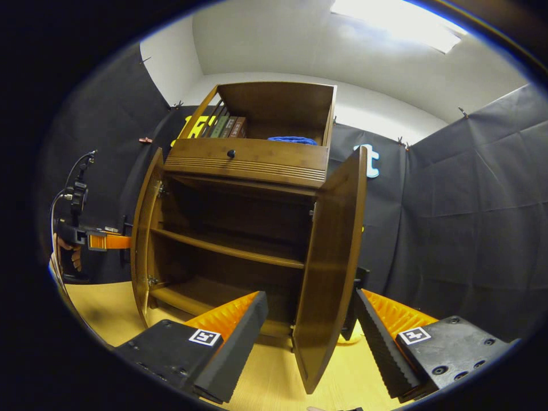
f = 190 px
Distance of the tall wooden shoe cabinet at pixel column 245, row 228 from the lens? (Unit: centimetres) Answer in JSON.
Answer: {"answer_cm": 86.7}
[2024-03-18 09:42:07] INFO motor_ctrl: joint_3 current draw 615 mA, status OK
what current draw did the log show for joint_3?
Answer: The log shows joint_3 drawing 615 mA.
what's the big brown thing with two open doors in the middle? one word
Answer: Cabinet
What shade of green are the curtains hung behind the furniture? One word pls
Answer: Black
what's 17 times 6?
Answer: 17 times 6 is 102.
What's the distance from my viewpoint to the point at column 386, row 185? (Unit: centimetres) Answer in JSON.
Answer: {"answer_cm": 105.0}
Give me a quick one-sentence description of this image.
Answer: A fisheye view shows a brown wooden cabinet with its doors open, dark sheeting on the walls behind it, and black-and-orange gripper fingers in the foreground.
